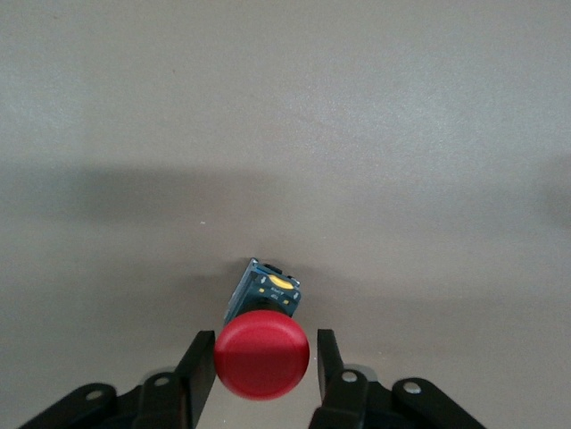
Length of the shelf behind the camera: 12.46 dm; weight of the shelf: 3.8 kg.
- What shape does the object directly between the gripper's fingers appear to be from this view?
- It looks round, like a disc.
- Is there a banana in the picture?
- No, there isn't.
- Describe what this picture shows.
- A gripper with two black fingers is positioned around a round red object, with a small dark blue item with yellow and white markings just behind it, on a plain grey surface.
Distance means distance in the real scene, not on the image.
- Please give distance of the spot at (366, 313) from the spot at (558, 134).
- Approximately 159 mm.
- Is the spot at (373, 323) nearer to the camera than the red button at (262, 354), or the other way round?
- The red button at (262, 354).
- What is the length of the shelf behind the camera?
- The shelf behind the camera is 12.46 dm long.
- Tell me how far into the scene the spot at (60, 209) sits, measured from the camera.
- Approximately 190 mm.
